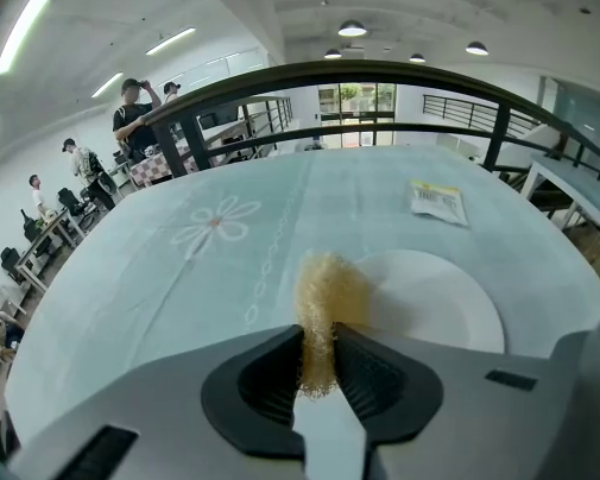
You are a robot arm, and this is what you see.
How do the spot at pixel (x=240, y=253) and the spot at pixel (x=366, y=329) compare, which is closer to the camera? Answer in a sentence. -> Between the spot at pixel (x=366, y=329) and the spot at pixel (x=240, y=253), the nearer to the camera turns out to be the spot at pixel (x=366, y=329).
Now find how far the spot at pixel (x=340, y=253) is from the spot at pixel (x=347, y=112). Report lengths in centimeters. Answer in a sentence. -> The distance separating the spot at pixel (x=347, y=112) and the spot at pixel (x=340, y=253) is roughly 602.3 cm.
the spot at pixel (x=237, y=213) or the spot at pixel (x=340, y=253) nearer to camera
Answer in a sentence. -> When the spot at pixel (x=237, y=213) and the spot at pixel (x=340, y=253) are compared by distance to the camera, the closer is the spot at pixel (x=340, y=253).
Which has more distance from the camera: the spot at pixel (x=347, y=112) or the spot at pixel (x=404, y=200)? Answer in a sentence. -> Of the spot at pixel (x=404, y=200) and the spot at pixel (x=347, y=112), the one with the larger depth is the spot at pixel (x=347, y=112).
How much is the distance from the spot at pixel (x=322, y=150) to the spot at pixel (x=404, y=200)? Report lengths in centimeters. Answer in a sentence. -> Going straight from the spot at pixel (x=322, y=150) to the spot at pixel (x=404, y=200) covers 31.3 cm.
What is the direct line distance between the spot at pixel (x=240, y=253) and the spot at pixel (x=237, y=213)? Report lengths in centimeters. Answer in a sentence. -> Measured point to point, the spot at pixel (x=240, y=253) and the spot at pixel (x=237, y=213) are 10.0 cm apart.
